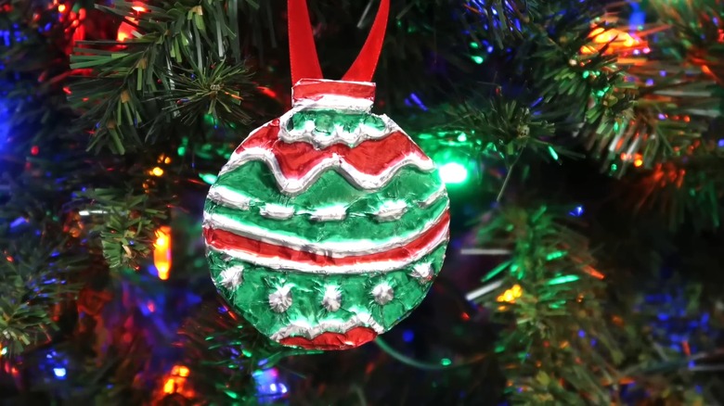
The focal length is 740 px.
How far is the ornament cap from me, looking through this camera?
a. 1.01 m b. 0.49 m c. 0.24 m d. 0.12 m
c

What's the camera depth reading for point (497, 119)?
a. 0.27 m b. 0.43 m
a

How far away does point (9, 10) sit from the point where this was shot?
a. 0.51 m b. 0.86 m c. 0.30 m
c

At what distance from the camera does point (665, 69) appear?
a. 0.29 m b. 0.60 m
a

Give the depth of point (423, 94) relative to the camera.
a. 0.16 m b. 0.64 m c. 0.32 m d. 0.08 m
c

